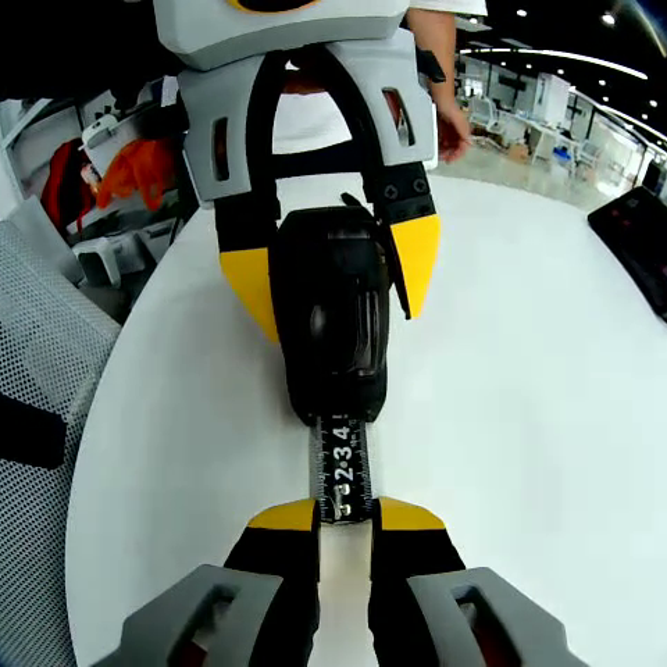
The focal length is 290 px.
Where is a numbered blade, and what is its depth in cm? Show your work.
Location: (341, 471)
Edge pixels: (314, 470), (369, 467)
Size in pixels = √((369 - 314)² + (470 - 467)²) = 55 px
Real size ≈ 2.3 cm
Distance = focal length × real size / size in pixels = 290 × 2.3 / 55 = 12.1 cm
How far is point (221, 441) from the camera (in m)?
0.14
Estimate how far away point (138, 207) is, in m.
0.95
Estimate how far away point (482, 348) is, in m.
0.17
